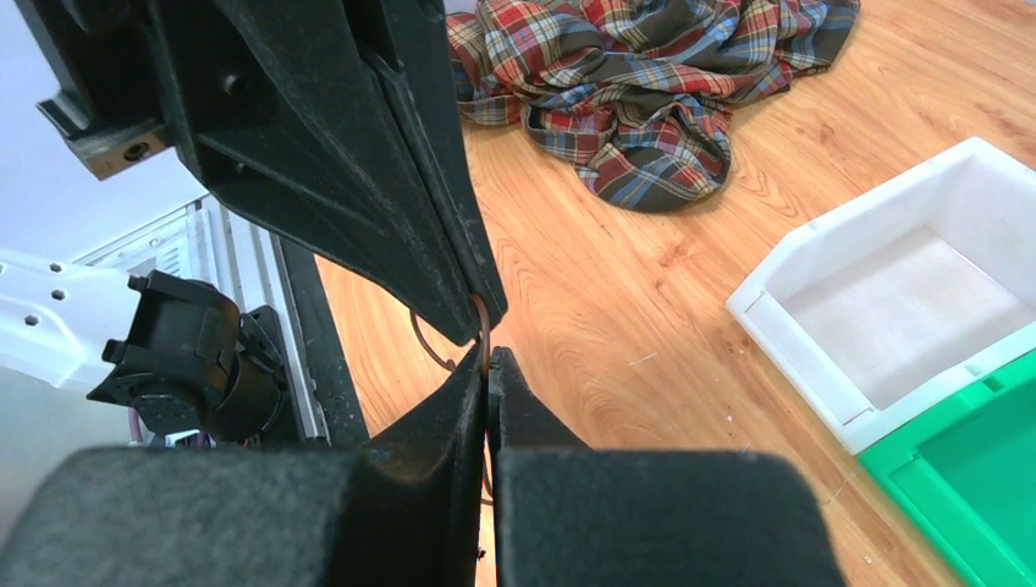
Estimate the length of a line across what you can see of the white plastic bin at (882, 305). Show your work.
Real size: about 12.4 cm
Opposite edges: (857, 198), (967, 383)
Size in the image = sqrt((967 - 857)^2 + (383 - 198)^2) = 215 px
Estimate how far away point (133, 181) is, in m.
0.570
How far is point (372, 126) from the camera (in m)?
0.101
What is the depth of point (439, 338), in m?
0.440
